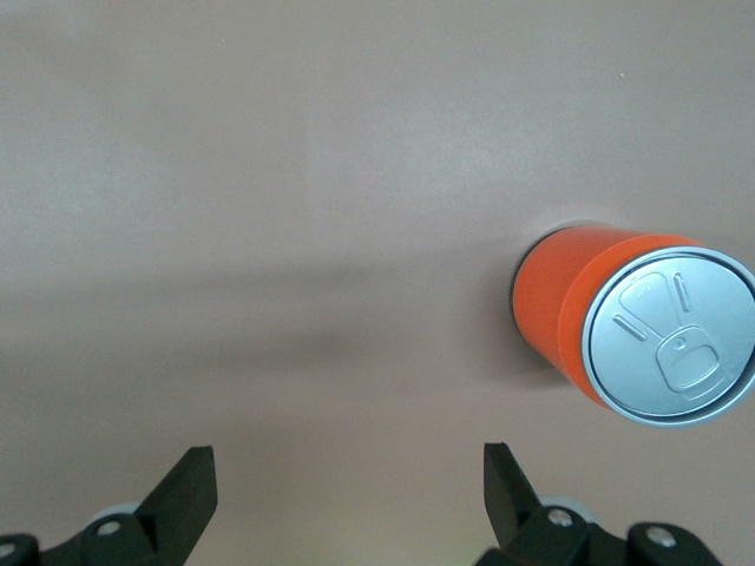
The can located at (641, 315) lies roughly 0.331 metres from the fingertips.
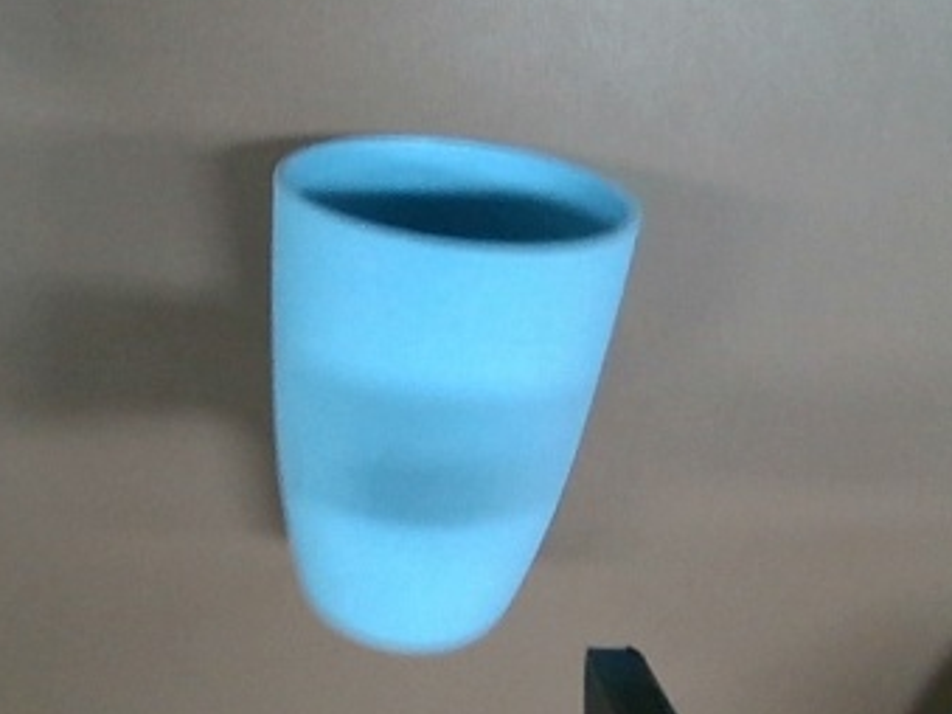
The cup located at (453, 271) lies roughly 0.079 metres from the fingertips.
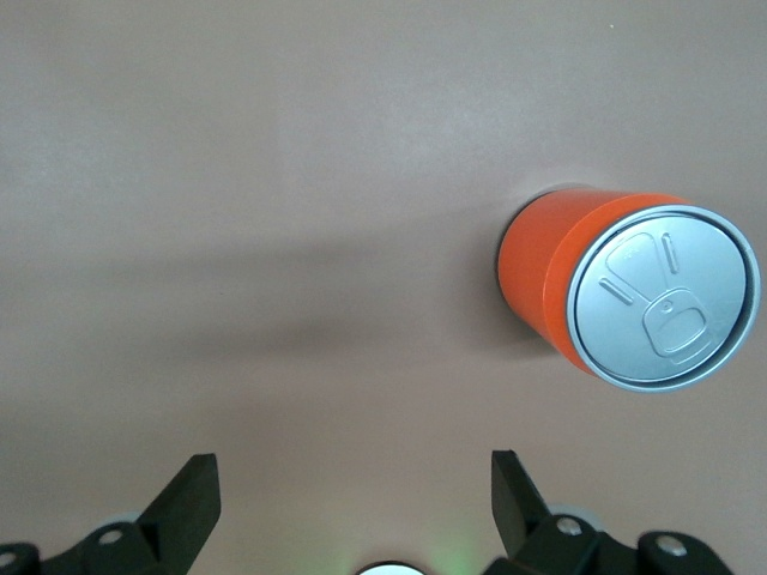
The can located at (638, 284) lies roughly 0.318 metres from the fingertips.
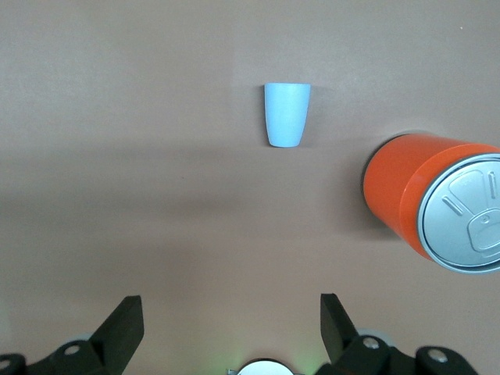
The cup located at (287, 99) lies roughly 0.388 metres from the fingertips.
